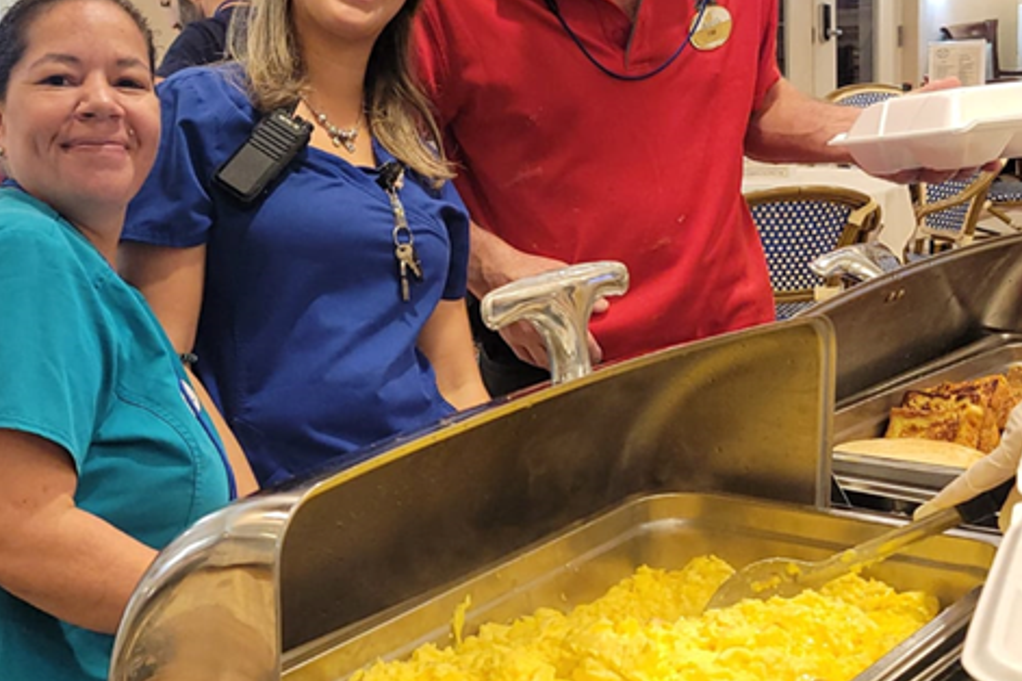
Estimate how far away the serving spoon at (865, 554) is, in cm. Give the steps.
Edge pixels: (710, 600), (1004, 504)
Physical size across the view ~ 28.5 cm
Apparent size = sqrt((1004 - 710)**2 + (600 - 504)**2) = 309 px
Focal length ~ 1340 px
Distance from the camera = focal length * physical size / apparent size = 1340 * 28.5 / 309 = 123.6 cm
